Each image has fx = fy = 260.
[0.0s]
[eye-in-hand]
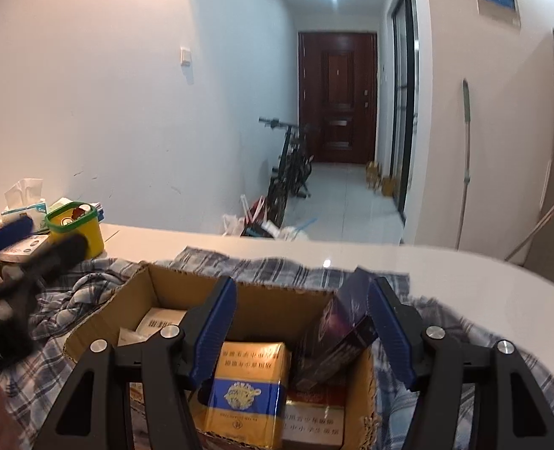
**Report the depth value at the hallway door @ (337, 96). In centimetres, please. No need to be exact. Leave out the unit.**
354

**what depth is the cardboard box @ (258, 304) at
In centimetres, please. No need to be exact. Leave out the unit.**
22

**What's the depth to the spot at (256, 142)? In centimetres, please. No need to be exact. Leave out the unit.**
225

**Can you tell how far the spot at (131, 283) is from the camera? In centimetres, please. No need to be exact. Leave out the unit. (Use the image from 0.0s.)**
22

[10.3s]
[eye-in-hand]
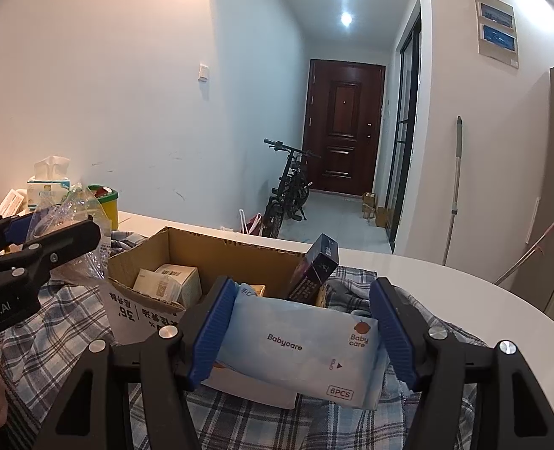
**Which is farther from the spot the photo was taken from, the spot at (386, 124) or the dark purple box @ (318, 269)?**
spot at (386, 124)

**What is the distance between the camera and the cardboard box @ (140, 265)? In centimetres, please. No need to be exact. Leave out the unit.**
28

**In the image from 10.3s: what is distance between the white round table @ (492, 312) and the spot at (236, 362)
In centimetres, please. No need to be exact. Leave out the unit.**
43

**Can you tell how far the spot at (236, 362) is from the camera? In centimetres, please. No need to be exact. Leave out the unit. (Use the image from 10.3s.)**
10

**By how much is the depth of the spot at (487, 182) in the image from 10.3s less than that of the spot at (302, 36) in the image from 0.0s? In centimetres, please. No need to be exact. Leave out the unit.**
207

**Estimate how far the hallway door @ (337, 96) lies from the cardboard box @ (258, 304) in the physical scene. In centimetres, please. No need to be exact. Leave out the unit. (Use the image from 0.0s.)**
399

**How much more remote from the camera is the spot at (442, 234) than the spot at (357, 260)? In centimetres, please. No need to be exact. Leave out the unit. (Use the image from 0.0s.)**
92

